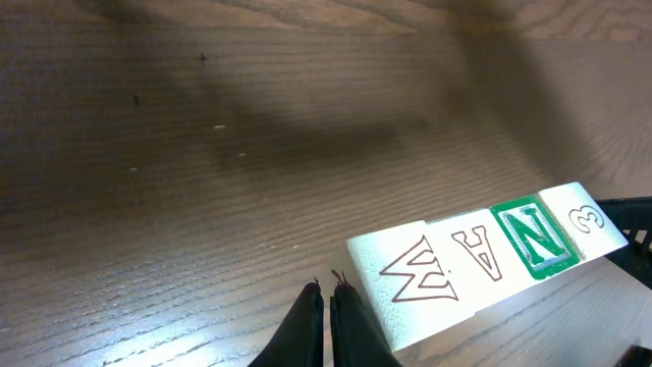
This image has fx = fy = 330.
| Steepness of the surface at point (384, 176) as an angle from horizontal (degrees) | 0 |
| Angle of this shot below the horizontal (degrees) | 59 |
